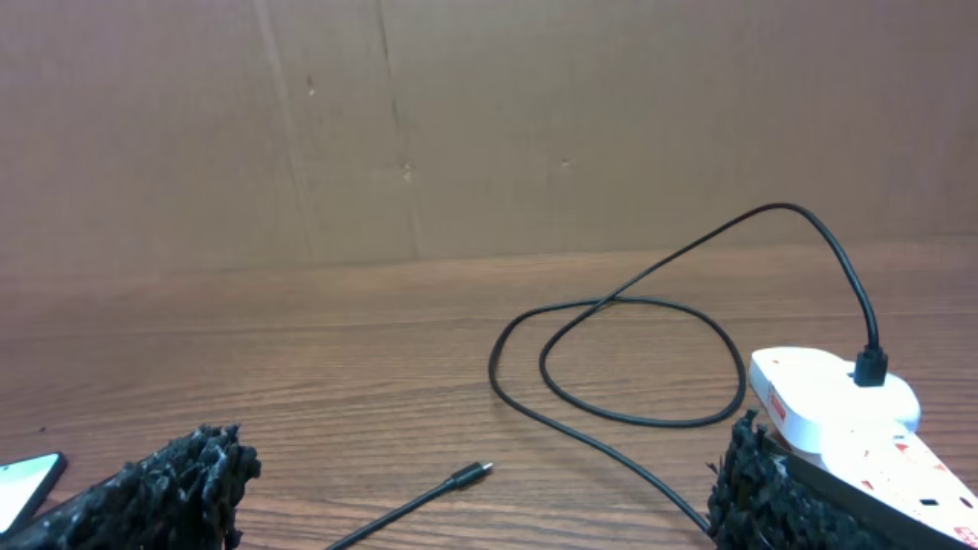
Seen from the camera, which direction should I sweep my arm to get from the phone over to the connector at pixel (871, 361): left or right? -> right
Which side of the image centre is crowded by the connector, left or right? -> right
If we cropped this photo down to only its left half, would the phone still be in it? -> yes
Were the photo printed and hung upside down on a wall, which of the connector or the phone would be seen nearer the floor? -> the connector
